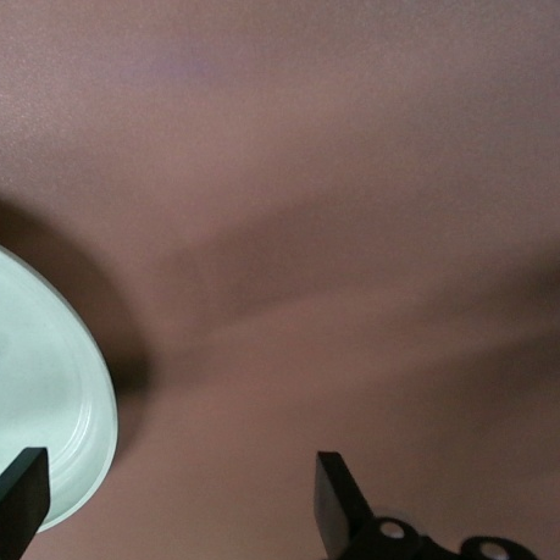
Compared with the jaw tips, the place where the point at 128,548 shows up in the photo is lower.
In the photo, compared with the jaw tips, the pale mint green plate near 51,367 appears higher.
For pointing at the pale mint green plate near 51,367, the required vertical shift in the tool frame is up.
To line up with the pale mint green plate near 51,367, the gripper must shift left.
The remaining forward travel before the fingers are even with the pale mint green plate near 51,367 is 2.9in.
